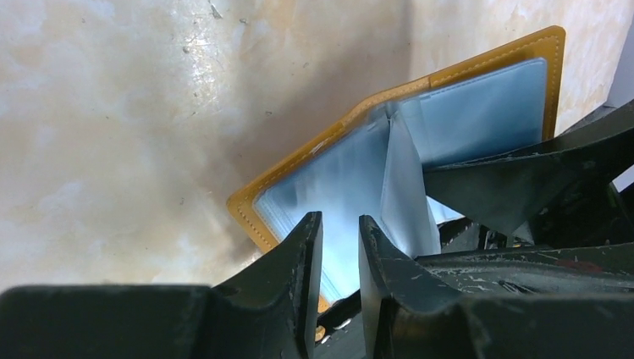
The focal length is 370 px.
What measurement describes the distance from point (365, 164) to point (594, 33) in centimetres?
40.5

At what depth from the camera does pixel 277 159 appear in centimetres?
17.7

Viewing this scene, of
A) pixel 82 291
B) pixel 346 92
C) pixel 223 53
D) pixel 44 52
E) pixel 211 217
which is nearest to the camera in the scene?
pixel 82 291

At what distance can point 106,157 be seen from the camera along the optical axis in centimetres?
13.1

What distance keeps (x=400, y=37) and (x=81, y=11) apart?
0.149 metres

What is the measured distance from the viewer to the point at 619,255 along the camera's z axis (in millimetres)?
112

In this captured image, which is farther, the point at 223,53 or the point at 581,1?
the point at 581,1

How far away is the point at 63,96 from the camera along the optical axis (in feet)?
0.384

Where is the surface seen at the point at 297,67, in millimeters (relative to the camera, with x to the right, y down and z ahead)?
(-9, -51, 166)

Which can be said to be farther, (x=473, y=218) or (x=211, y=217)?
(x=473, y=218)

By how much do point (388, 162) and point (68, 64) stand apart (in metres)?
0.116

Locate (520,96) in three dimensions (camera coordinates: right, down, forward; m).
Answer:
(0.088, -0.036, 0.152)

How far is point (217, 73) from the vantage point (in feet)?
0.473

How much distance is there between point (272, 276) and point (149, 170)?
0.268 ft

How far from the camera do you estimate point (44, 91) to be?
11.4 centimetres

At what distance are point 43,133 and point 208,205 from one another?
0.064m

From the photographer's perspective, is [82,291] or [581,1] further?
[581,1]

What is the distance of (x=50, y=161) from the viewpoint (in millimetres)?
121

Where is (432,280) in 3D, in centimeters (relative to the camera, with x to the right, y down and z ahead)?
(2.6, 2.3, 8.1)

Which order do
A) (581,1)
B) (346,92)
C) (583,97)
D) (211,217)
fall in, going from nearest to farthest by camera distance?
(211,217)
(346,92)
(581,1)
(583,97)

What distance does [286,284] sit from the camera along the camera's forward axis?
83 millimetres

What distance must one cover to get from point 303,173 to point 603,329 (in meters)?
0.128

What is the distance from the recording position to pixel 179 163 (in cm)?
14.8
